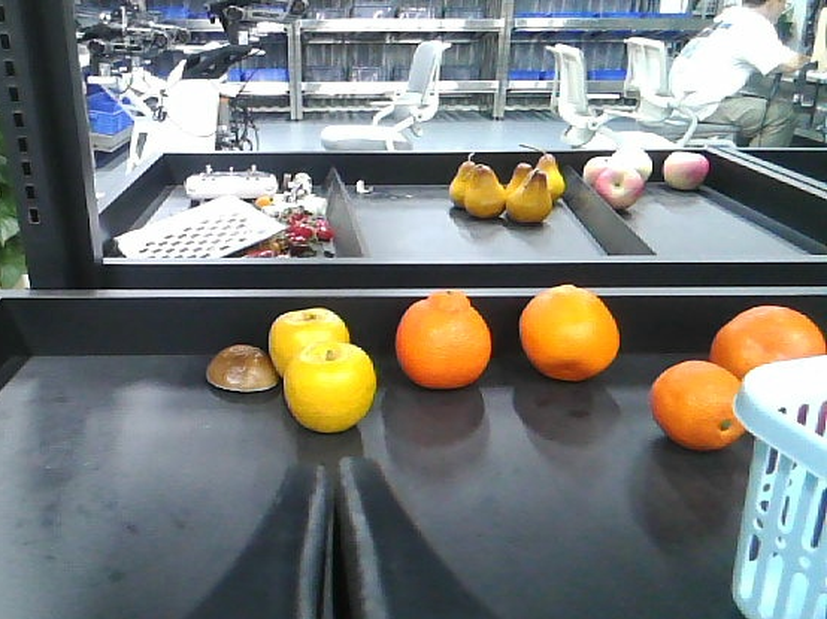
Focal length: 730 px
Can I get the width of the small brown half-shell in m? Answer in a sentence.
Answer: The small brown half-shell has a width of 0.067 m.
